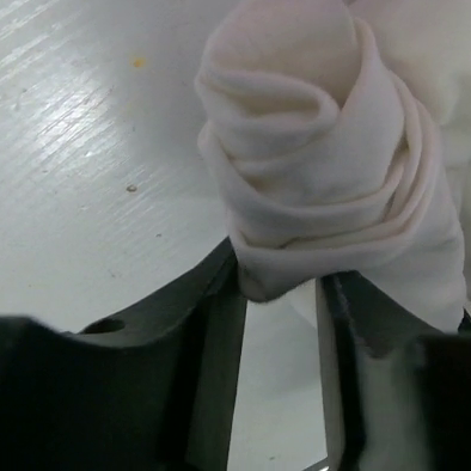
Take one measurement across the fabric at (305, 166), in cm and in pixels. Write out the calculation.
Actual size ≈ 6.4 cm
Edge pixels: (220, 192), (437, 127)
Size in pixels = √((437 − 220)² + (192 − 127)²) = 227 px
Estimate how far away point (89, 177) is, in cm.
14.2
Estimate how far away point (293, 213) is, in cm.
11.7
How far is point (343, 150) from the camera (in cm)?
11.4
